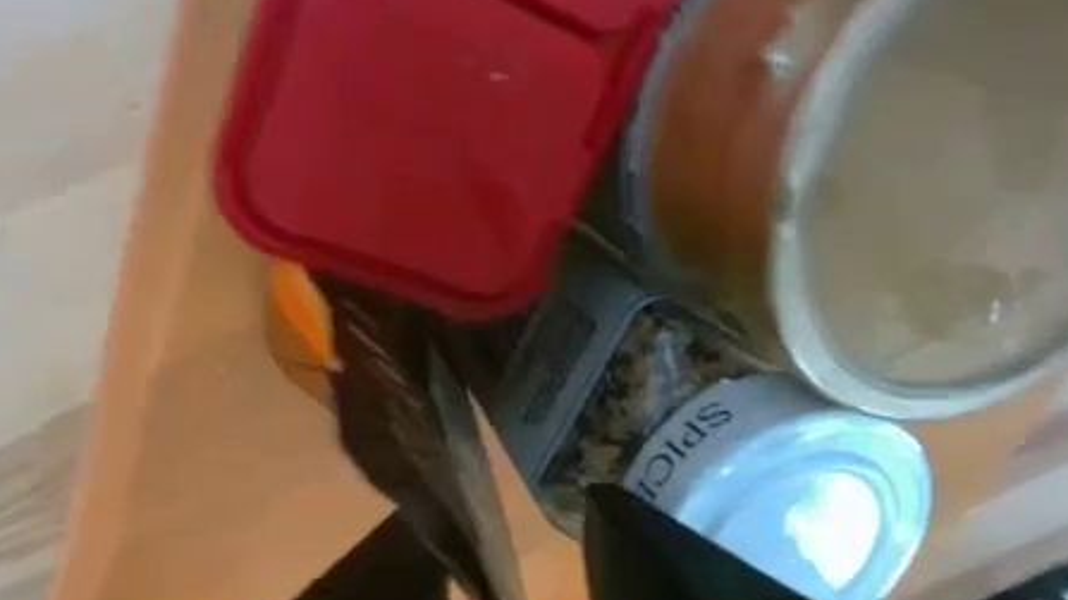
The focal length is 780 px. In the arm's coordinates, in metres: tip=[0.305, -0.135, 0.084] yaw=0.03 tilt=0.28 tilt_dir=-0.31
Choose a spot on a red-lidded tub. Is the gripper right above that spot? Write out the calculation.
Red-lidded tub: at (431, 113)
Spot straight below the gripper: (396, 300)
Gap right in the picture ≈ -0.010 m (measured in the arm's xy plane; from this camera angle, the point appears right of the landing spot)
Gap up in the picture ≈ 0.054 m
Picture right, in the arm's axes = (cos(yaw), sin(yaw)) = (cos(0.03), sin(0.03)) = (1.000, 0.030)
Picture up, in the arm's axes = (-sin(yaw), cos(yaw)) = (-0.030, 1.000)
Move = gap right * picture right + gap up * picture up = -0.010 * (1.000, 0.030) + 0.054 * (-0.030, 1.000) = (-0.012, 0.054) m
Goal = tip + move = (0.305, -0.135) + (-0.012, 0.054) = (0.293, -0.081) m
Distance to move = sqrt((-0.012)^2 + 0.054^2) = 0.055 m
Lined up (within 0.02 m)? 0.055 >= 0.02, so no
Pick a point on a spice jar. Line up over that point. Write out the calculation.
Spice jar: at (737, 448)
Spot straight below the gripper: (396, 300)
Gap right in the picture ≈ 0.022 m
Gap up in the picture ≈ 0.015 m (measured in the arm's xy plane; from this camera angle, the point appears below the landing spot)
Picture right, in the arm's axes = (cos(yaw), sin(yaw)) = (cos(0.03), sin(0.03)) = (1.000, 0.030)
Picture up, in the arm's axes = (-sin(yaw), cos(yaw)) = (-0.030, 1.000)
Move = gap right * picture right + gap up * picture up = 0.022 * (1.000, 0.030) + 0.015 * (-0.030, 1.000) = (0.022, 0.016) m
Goal = tip + move = (0.305, -0.135) + (0.022, 0.016) = (0.327, -0.119) m
Distance to move = sqrt(0.022^2 + 0.016^2) = 0.027 m
Lined up before moving (within 0.02 m)? 0.027 >= 0.02, so no
